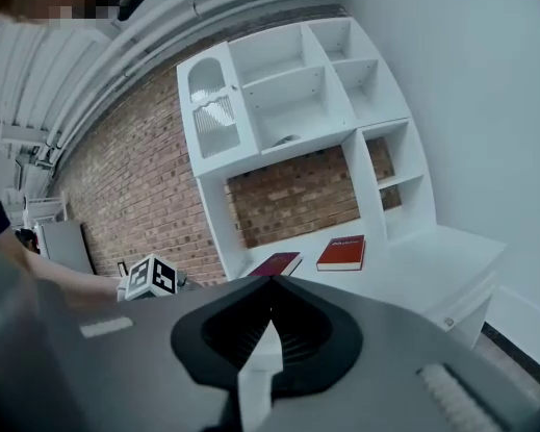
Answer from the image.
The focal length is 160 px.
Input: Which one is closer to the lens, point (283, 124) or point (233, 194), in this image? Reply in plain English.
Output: In this photo, of point (283, 124) and point (233, 194), the one closer to the camera is point (283, 124).
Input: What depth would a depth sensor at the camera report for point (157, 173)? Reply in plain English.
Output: Point (157, 173) lies at roughly 994mm from the camera.
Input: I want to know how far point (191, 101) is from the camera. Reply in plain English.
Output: The range from the camera to point (191, 101) is 566mm.
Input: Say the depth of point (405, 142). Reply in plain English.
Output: Relative to the camera, point (405, 142) sits at a depth of 540mm.
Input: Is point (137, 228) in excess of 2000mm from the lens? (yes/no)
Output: No
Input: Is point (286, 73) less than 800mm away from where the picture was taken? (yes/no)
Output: Yes
